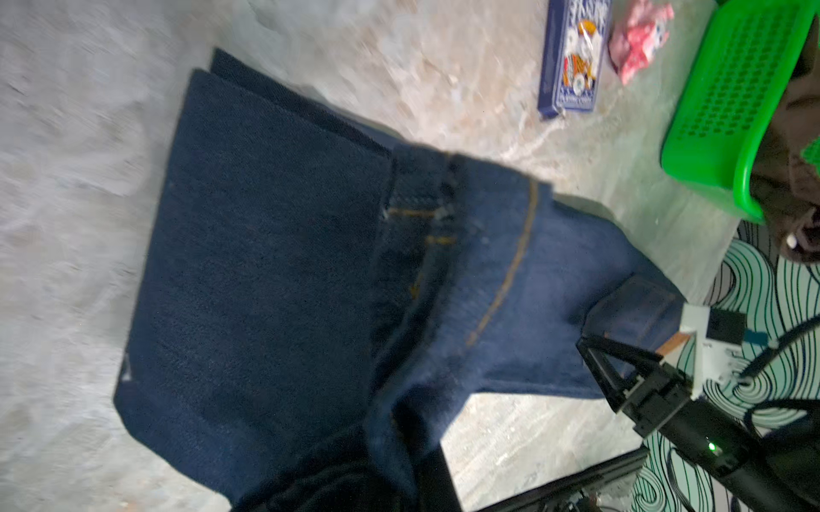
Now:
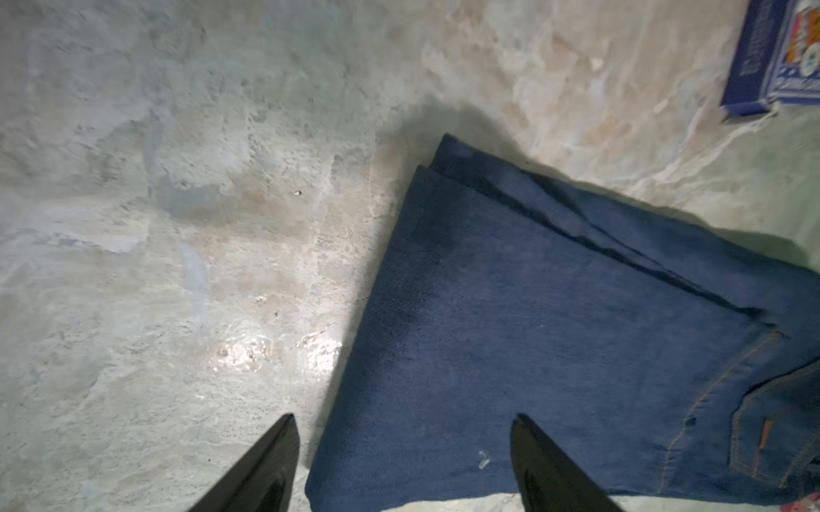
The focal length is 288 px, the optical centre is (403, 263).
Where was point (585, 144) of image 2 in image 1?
[453, 131]
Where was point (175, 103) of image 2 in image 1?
[167, 92]
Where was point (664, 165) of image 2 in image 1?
[507, 147]
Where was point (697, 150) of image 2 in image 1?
[527, 138]
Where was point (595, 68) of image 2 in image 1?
[452, 82]
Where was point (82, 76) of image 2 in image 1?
[100, 70]
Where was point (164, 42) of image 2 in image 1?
[160, 51]
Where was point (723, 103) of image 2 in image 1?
[538, 108]
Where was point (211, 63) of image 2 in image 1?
[193, 66]
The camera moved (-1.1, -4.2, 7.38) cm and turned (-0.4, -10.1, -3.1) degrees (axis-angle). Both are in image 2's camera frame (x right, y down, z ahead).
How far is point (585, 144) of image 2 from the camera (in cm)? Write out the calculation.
In image 1: (453, 131)
Lens distortion: small, but non-square pixels can throw off triangulation
Depth ≈ 16.2 cm
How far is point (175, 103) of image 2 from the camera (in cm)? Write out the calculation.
In image 1: (167, 92)
Lens distortion: small, but non-square pixels can throw off triangulation
Depth ≈ 11.1 cm
